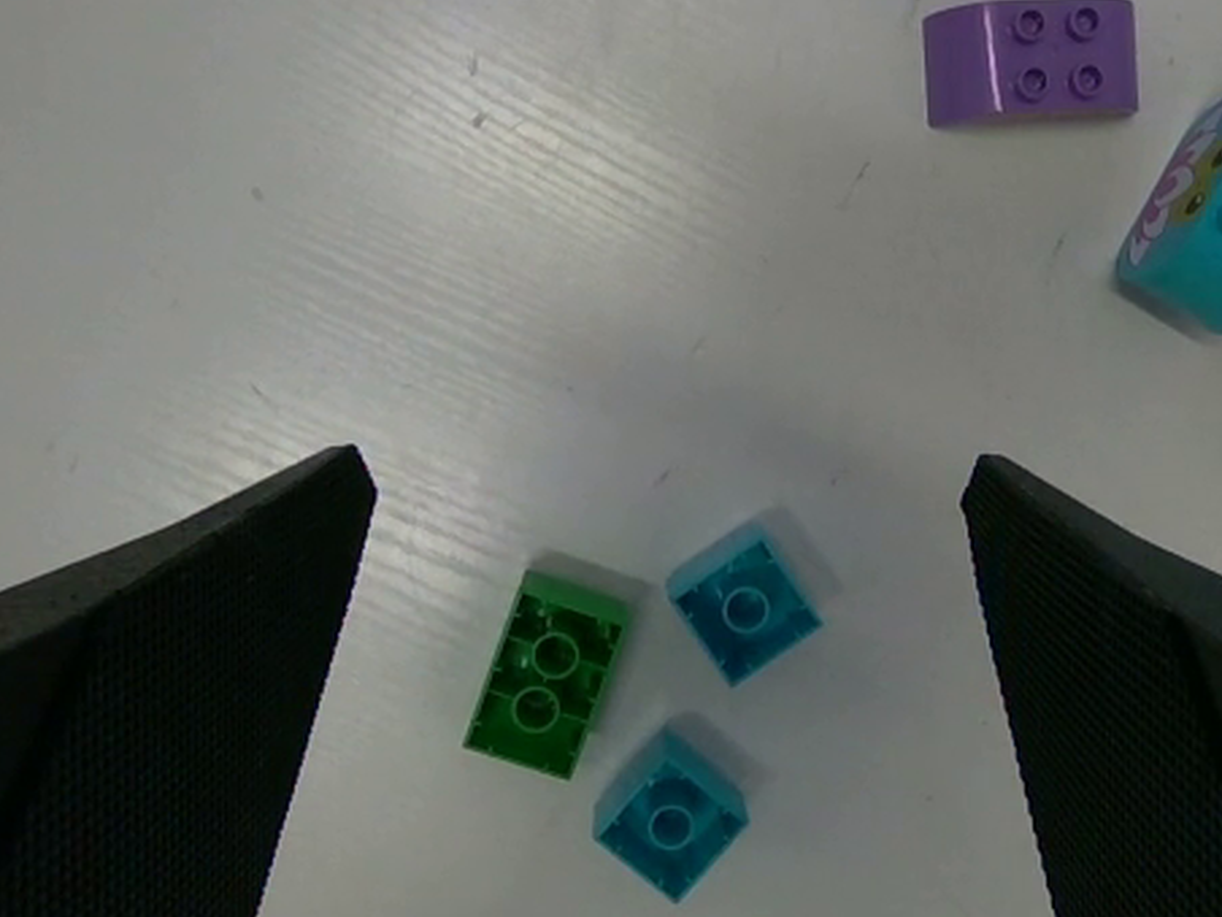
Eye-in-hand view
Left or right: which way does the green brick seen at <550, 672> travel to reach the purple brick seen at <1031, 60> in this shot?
right
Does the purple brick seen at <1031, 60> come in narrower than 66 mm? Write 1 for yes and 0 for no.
1
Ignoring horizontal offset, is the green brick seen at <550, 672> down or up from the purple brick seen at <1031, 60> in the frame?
down
